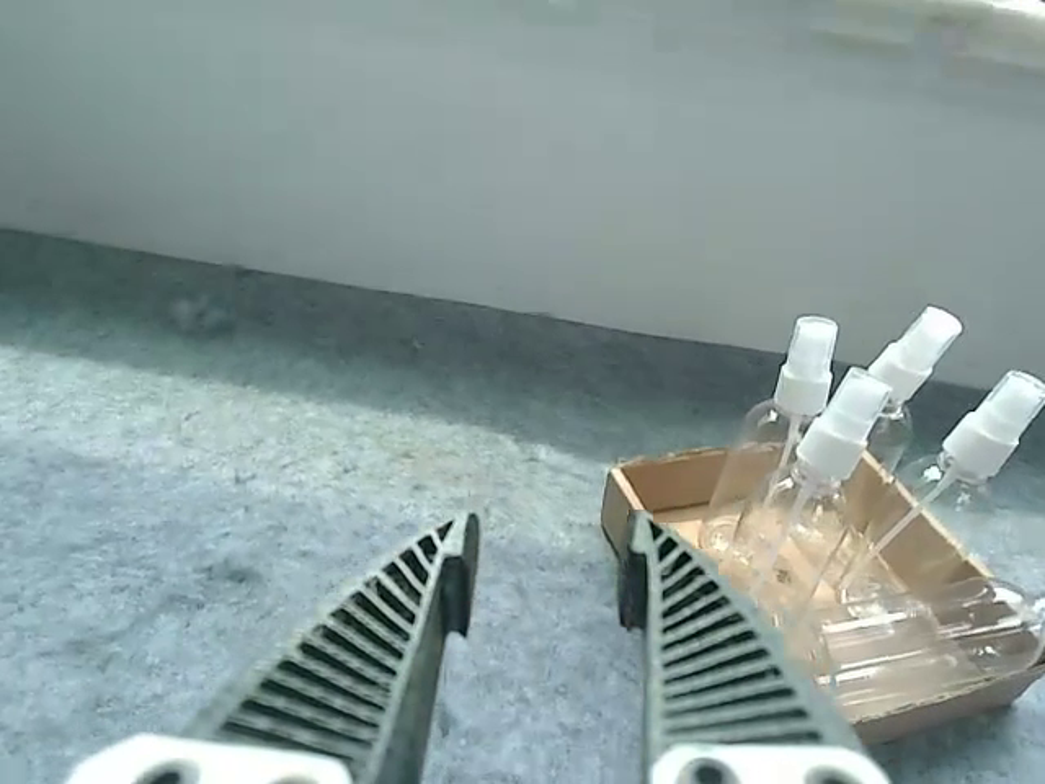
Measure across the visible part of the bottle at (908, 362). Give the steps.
Real size ≈ 7.7 cm
Endpoints: (868, 450), (934, 308)
Size in pixels = √((934 - 868)² + (450 - 308)²) = 157 px
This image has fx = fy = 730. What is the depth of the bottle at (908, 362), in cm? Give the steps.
Depth = focal length · real size / size in pixels = 730 · 7.7 / 157 = 35.8 cm
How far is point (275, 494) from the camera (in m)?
0.392
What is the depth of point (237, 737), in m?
0.077
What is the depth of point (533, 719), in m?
0.308
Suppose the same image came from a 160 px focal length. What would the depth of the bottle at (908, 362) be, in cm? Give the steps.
Depth = focal length · real size / size in pixels = 160 · 7.7 / 157 = 7.8 cm
